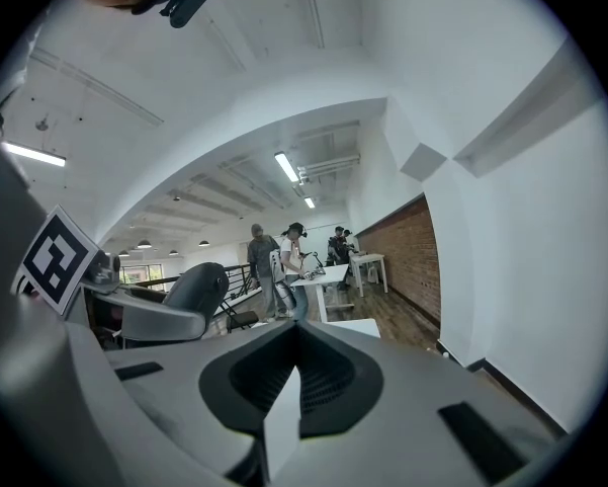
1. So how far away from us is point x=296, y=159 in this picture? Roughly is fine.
About 8 feet from the camera.
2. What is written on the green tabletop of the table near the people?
The tabletop near the people is white rather than green, and no writing can be made out on it.
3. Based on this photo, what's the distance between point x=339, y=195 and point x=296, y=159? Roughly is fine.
Around 6 feet, point to point.
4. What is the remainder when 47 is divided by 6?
The remainder when 47 is divided by 6 is 5.
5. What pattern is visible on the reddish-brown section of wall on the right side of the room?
That section of wall displays a brick pattern.
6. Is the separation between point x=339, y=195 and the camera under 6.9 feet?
No.
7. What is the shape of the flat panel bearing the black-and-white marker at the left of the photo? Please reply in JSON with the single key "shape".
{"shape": "square"}
